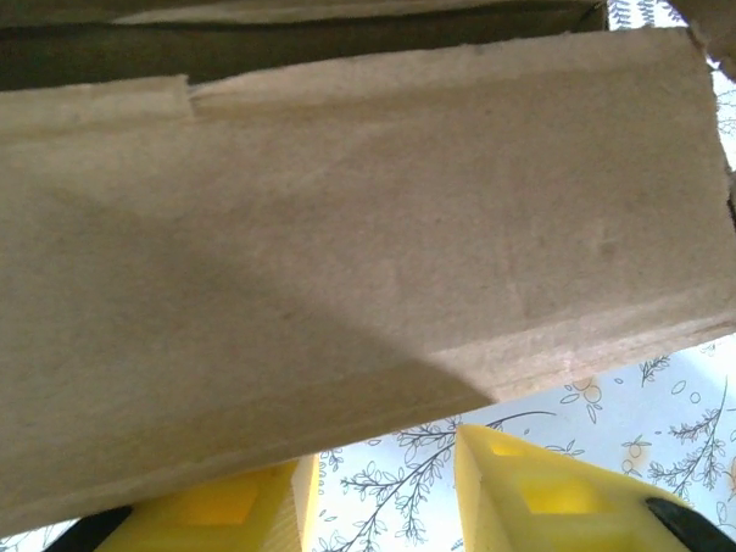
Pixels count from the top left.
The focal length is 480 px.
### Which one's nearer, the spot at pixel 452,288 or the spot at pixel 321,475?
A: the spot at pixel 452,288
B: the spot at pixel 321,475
A

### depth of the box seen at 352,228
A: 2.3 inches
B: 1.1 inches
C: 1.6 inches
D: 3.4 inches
A

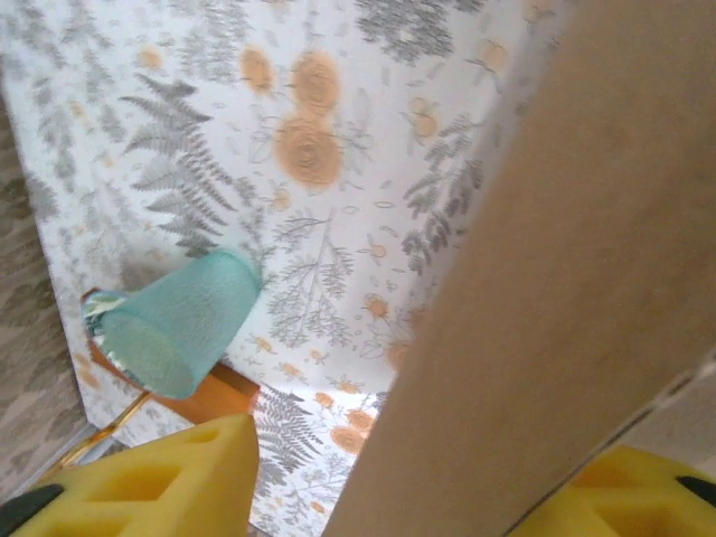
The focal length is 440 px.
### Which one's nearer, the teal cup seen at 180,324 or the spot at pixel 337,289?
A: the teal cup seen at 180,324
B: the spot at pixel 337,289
A

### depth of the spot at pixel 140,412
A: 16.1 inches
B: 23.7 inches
B

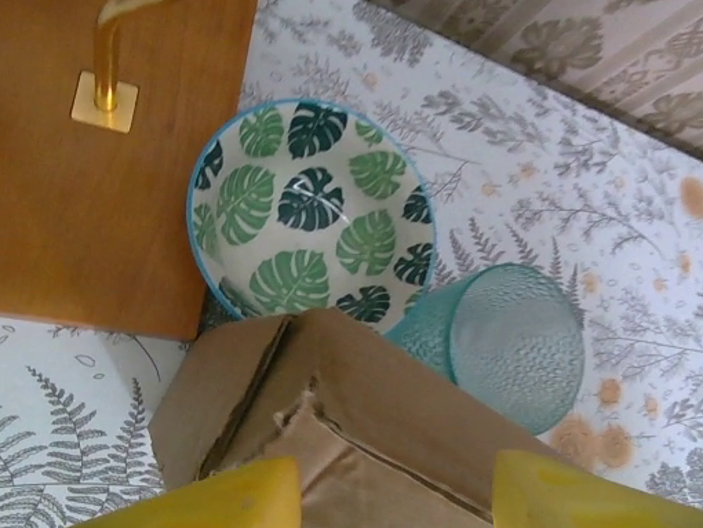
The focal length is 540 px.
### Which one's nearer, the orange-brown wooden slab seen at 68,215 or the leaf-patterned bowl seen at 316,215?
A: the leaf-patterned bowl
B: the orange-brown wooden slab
B

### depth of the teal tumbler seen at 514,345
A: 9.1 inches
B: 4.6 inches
A

